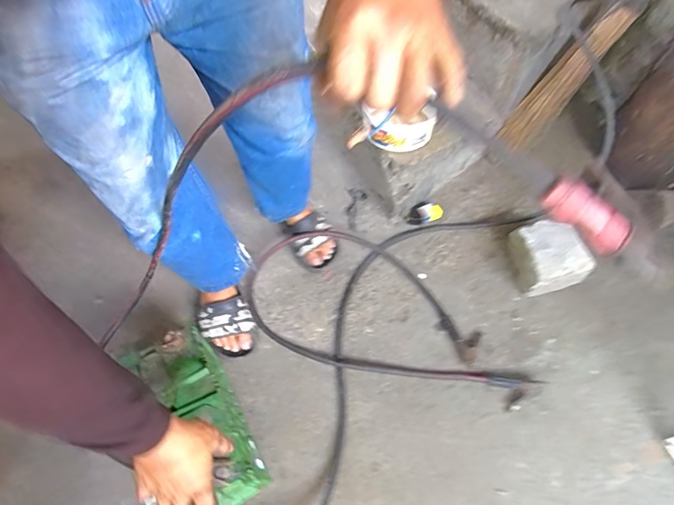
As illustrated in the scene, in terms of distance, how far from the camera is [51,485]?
0.79 m

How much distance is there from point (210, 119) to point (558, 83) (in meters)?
0.92

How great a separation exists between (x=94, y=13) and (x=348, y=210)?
2.487ft

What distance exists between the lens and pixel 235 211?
113.6 centimetres

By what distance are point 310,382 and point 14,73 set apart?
2.351 ft

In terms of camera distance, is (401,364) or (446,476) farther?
(401,364)

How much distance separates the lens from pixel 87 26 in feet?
1.44

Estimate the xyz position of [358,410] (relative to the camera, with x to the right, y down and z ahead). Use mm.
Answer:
(44, 329, 864)

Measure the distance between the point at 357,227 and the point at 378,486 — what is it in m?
0.59

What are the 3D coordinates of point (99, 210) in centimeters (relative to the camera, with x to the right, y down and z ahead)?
(-64.0, -11.3, 110.4)

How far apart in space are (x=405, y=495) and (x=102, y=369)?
620mm

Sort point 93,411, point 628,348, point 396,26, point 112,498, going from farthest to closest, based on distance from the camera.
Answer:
point 628,348, point 112,498, point 93,411, point 396,26

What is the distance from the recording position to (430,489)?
30.63 inches

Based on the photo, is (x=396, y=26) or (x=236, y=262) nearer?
(x=396, y=26)

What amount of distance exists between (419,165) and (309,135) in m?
0.36

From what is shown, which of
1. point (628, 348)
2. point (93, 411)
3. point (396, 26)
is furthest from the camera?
point (628, 348)

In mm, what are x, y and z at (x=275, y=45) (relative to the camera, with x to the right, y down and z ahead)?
(-84, -280, 564)

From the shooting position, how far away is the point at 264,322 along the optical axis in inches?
37.80

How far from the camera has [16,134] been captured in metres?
1.11

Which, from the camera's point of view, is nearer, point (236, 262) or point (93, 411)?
point (93, 411)

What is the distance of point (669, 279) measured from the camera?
987mm

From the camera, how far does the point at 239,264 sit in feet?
3.01

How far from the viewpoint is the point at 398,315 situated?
96.3 cm
